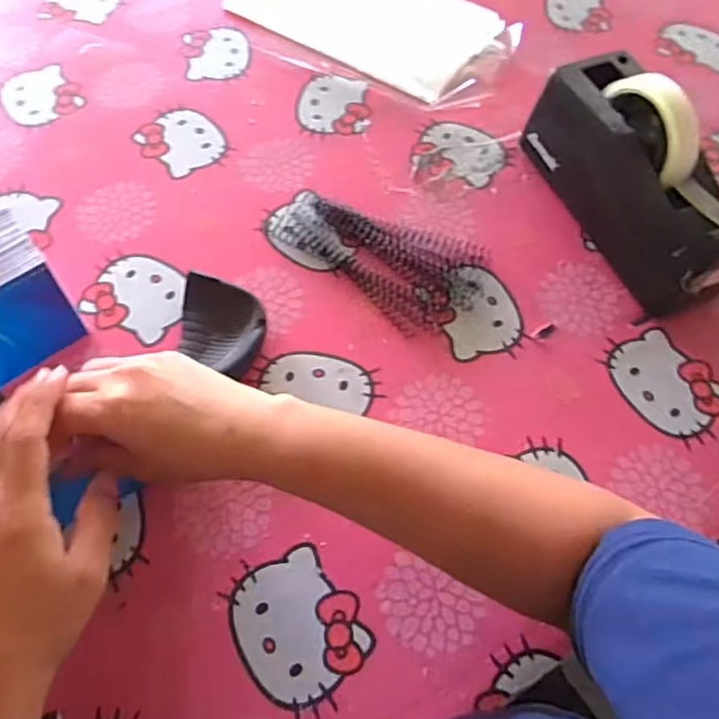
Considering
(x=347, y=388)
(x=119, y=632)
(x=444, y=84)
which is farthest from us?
(x=444, y=84)

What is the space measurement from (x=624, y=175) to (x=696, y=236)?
0.228 ft

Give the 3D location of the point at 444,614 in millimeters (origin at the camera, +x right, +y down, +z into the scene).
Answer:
(50, 153, 419)

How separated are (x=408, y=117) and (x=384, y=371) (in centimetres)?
26.5

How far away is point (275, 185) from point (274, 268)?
3.43 inches

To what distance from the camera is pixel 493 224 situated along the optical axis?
0.538 metres

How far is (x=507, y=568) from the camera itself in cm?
36.2

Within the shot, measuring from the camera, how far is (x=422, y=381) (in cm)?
47.5

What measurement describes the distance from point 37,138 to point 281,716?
499 mm

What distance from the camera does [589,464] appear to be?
1.528ft

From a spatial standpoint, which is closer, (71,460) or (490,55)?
(71,460)

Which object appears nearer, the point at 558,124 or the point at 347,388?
the point at 347,388

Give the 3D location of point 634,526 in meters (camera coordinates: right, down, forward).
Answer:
(0.135, 0.078, 0.340)

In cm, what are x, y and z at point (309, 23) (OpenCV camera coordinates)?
(-5.4, -36.5, 61.8)

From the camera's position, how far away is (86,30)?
0.586 meters

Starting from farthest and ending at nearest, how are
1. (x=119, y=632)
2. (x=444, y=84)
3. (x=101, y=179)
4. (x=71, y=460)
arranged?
(x=444, y=84) → (x=101, y=179) → (x=119, y=632) → (x=71, y=460)

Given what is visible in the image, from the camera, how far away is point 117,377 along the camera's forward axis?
1.042 feet

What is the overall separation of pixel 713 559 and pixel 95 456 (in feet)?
1.013

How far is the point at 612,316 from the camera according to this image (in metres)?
0.516

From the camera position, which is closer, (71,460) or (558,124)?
(71,460)

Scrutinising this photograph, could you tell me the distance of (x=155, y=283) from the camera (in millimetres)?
481

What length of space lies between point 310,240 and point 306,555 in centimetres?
23.9

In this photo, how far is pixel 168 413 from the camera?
1.035 feet
